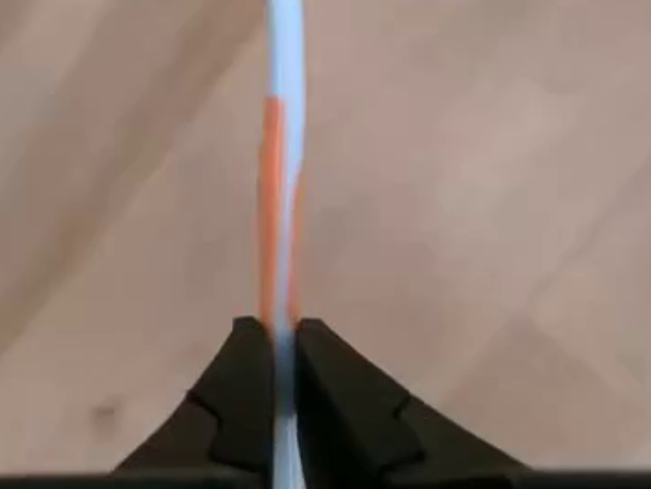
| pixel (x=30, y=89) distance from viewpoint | 135 millimetres |
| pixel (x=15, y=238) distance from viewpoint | 137 millimetres |
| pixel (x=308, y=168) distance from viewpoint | 146 millimetres |
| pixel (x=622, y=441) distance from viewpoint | 165 millimetres |
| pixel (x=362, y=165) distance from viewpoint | 148 millimetres |
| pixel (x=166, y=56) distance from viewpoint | 139 millimetres |
